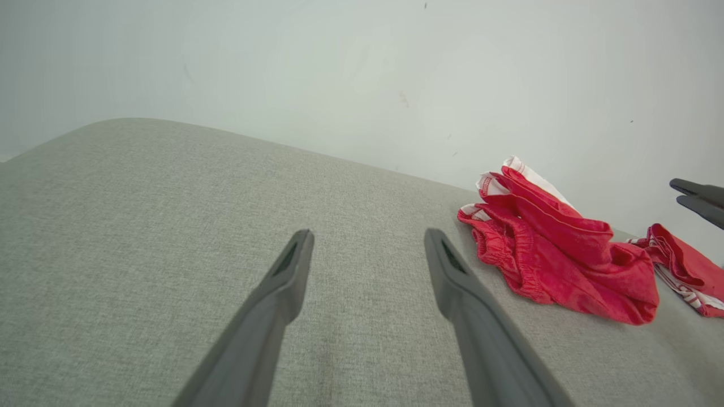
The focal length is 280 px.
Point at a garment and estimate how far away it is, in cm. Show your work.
Position in the image: (554, 249)
Opposite edges: (530, 298), (588, 219)
Apparent span = sqrt((588 - 530)^2 + (298 - 219)^2) = 98 px
True span: about 9.0 cm
Depth = focal length * true span / apparent span = 280 * 9.0 / 98 = 25.7 cm
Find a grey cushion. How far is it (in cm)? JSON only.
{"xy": [142, 226], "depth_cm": 20.5}
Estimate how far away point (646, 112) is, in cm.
62.3
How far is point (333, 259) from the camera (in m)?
0.23
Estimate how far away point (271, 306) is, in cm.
7.2
